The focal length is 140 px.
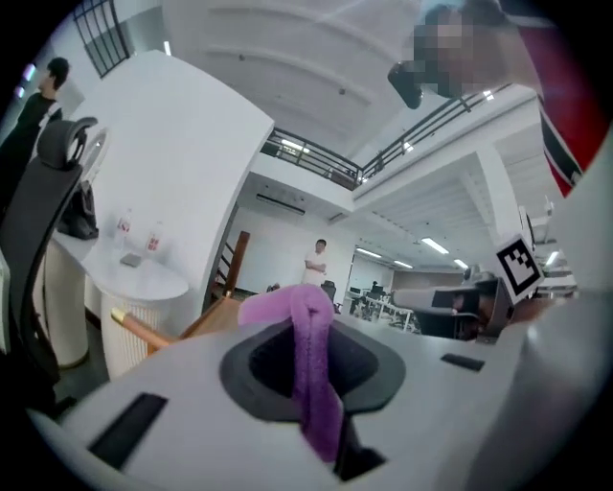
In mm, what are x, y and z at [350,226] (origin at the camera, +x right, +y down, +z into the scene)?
(1272, -562, 4098)

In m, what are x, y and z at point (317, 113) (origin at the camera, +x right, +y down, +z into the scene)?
(0.353, -4.272, 3.683)

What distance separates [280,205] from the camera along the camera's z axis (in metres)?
3.04

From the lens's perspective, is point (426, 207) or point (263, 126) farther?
point (426, 207)

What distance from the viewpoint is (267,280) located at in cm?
339.2

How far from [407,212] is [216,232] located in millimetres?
3179

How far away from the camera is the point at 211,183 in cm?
76.4

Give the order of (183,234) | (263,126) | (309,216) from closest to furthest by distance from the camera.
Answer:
1. (183,234)
2. (263,126)
3. (309,216)

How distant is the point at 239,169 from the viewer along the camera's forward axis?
83.2 centimetres

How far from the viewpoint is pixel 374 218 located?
2.94 meters

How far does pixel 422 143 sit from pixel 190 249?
257.1 cm

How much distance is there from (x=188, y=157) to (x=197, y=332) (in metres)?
1.04

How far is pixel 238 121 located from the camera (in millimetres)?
838

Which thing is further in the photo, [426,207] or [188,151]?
[426,207]

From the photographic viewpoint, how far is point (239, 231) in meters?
3.28

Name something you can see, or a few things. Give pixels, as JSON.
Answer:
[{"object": "purple cloth", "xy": [310, 368]}]

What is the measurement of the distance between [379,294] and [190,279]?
5.81 meters

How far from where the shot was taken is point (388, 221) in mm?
3070
